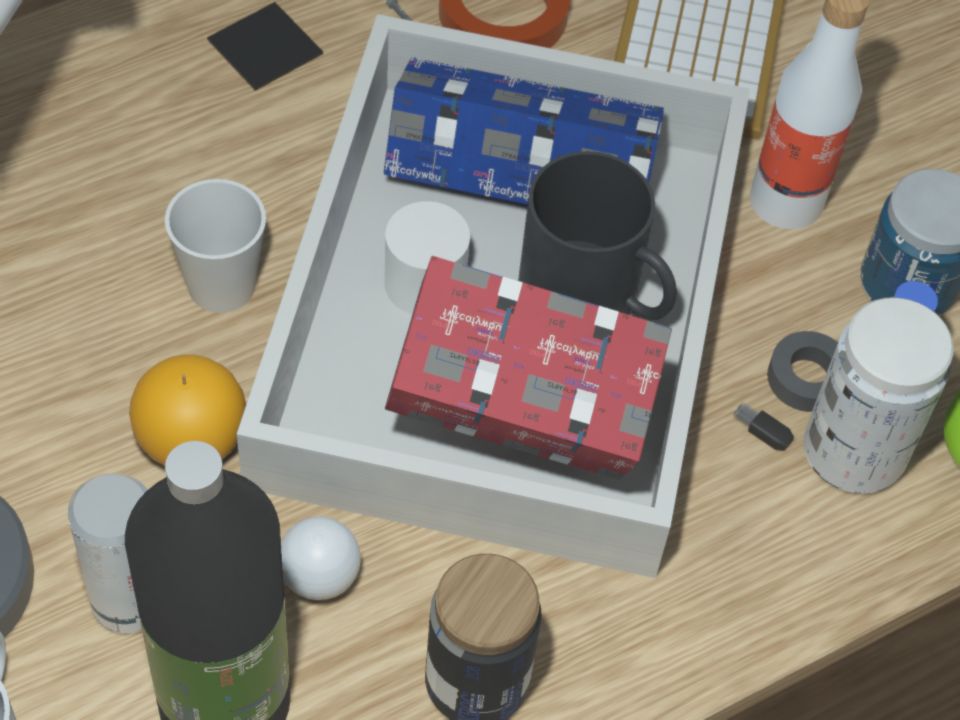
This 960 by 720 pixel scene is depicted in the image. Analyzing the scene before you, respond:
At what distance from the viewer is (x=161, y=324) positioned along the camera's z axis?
146.4 centimetres

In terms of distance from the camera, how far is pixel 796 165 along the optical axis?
1483 mm

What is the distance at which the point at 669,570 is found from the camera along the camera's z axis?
1.375m

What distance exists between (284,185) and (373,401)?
21.5 centimetres

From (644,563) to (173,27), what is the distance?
2.037ft

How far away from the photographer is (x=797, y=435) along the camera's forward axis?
4.732 feet

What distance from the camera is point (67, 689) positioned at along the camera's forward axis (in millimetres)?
1301

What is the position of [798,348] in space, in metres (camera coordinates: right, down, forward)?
(0.238, -0.009, 1.462)

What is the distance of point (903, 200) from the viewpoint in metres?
1.440

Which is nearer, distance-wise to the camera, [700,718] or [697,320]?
[700,718]

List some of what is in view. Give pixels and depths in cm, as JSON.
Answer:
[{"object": "tile", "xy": [265, 46], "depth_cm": 161.7}]

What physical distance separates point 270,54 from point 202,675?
0.628 metres

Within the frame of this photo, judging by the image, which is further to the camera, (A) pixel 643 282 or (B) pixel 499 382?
(A) pixel 643 282

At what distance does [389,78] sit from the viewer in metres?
1.588

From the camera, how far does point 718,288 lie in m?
1.512

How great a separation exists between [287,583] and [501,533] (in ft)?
0.507

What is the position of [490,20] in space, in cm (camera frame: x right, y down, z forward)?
(0.9, -28.7, 165.2)
